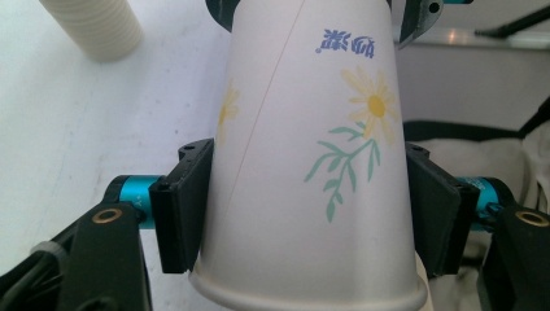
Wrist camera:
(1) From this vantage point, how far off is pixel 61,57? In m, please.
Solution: 0.325 metres
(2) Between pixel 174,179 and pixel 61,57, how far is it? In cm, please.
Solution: 35.4 centimetres
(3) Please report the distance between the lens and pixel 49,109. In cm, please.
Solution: 29.1 centimetres
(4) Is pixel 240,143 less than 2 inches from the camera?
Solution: no
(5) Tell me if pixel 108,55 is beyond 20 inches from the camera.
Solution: no
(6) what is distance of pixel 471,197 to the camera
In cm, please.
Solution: 7.0 centimetres
